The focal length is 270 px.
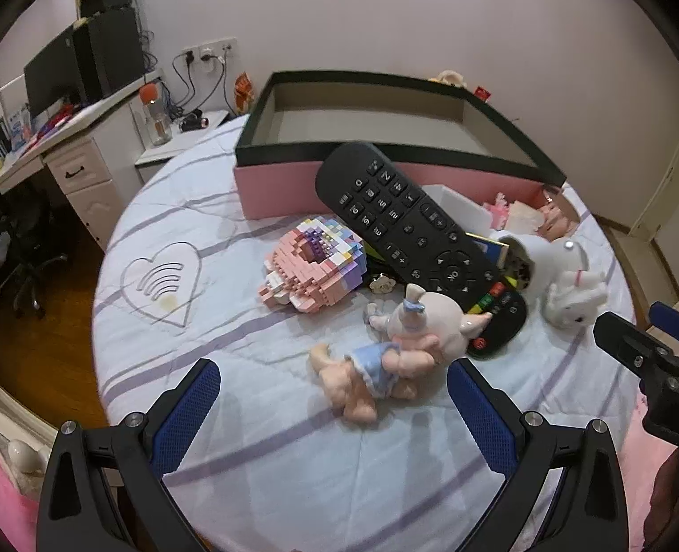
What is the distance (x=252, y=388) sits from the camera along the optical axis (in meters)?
0.122

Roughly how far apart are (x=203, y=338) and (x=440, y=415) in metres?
0.132

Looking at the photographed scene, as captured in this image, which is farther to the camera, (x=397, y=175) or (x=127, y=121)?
(x=127, y=121)

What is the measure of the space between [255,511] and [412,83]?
0.459 m

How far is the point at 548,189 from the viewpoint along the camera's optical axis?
0.573 ft

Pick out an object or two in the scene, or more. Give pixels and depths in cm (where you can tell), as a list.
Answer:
- pig figurine (422,327): 11.0 cm
- black remote (420,238): 14.1 cm
- silver ball (569,245)
- pink brick model (314,268): 13.9 cm

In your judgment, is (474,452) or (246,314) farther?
(246,314)

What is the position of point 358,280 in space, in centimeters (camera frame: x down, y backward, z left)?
(0.2, -14.7, -1.0)

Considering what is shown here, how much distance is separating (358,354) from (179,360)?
0.097 meters

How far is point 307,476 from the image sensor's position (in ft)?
0.325

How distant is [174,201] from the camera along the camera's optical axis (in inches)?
7.87

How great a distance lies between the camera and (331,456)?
106mm

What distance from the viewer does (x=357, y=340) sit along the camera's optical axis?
142mm

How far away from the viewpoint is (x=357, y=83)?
30.6 centimetres

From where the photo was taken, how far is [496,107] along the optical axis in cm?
99.0

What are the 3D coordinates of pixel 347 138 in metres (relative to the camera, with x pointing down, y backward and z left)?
(-0.147, -0.268, -0.009)

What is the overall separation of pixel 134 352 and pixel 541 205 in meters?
0.310

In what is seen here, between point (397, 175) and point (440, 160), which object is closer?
point (397, 175)
